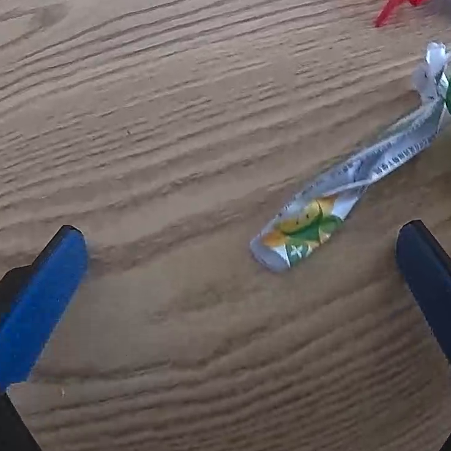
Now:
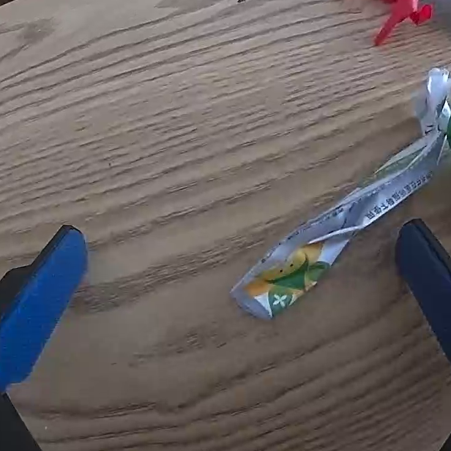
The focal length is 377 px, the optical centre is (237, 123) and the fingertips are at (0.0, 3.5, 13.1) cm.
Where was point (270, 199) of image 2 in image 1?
[282, 161]
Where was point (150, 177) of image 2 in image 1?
[169, 143]
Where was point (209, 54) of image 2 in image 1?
[221, 32]
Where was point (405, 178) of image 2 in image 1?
[409, 139]
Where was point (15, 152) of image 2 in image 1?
[33, 125]
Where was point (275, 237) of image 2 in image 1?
[289, 195]
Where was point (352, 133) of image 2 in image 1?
[357, 103]
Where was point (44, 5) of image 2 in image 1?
out of view
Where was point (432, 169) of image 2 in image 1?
[433, 133]
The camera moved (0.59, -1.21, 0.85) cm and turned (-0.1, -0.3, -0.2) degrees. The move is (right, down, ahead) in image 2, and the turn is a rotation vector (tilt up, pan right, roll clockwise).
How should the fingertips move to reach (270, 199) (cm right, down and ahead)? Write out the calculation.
Same point in image 1: (282, 161)
Lens distortion: small
Corrected for the turn = (282, 161) rotated by (0.1, 0.3, 0.2) degrees = (284, 161)
Shift in y = 161 − 199 = -38 px
Pixels from centre = 161 − 123 = 38 px
Depth = (focal length × move down − pixels from centre × move ahead) ÷ shift = (377 × (-1.21) − 38 × 0.85) ÷ (-38) = (-456.17 − 32.3) ÷ (-38) = -488.47 ÷ (-38) = 12.9 cm
Right of the camera = (x − centre x) × depth ÷ focal length = (270 − 237) × 12.9 ÷ 377 = 1.1 cm
Down from the camera = (y − centre y) × depth ÷ focal length = (199 − 123) × 12.9 ÷ 377 = 2.6 cm
From the fingertips = (right, down, depth) − fingertips = (1.1, 2.6, 12.9) − (0.0, 3.5, 13.1) = (1.1, -0.9, -0.2) cm
Is that point where the fingertips would close? yes
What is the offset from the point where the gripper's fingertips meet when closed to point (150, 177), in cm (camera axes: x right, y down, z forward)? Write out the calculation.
Same point in image 1: (169, 143)
Lens distortion: small
Corrected for the turn = (169, 143) rotated by (0.1, 0.3, 0.2) degrees = (171, 142)
Shift in y = 142 − 177 = -35 px
Pixels from centre = 142 − 123 = 19 px
Depth = (focal length × move down − pixels from centre × move ahead) ÷ shift = (377 × (-1.21) − 19 × 0.85) ÷ (-35) = (-456.17 − 16.15) ÷ (-35) = -472.32 ÷ (-35) = 13.5 cm
Right of the camera = (x − centre x) × depth ÷ focal length = (150 − 237) × 13.5 ÷ 377 = -3.1 cm
Down from the camera = (y − centre y) × depth ÷ focal length = (177 − 123) × 13.5 ÷ 377 = 1.9 cm
From the fingertips = (right, down, depth) − fingertips = (-3.1, 1.9, 13.5) − (0.0, 3.5, 13.1) = (-3.1, -1.6, 0.4) cm
Is that point where the fingertips would close? maybe
